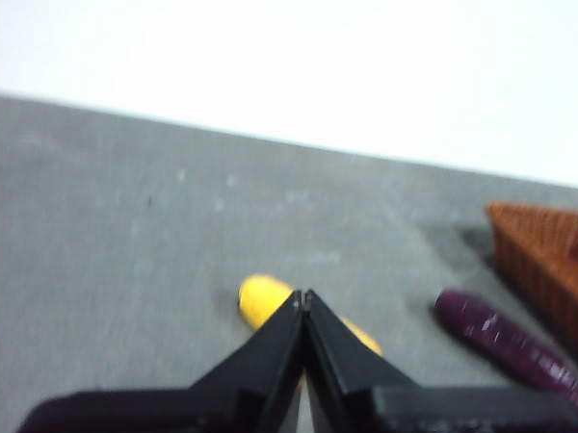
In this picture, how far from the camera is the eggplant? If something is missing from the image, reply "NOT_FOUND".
36.1 centimeters
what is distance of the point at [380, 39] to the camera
71.4 centimeters
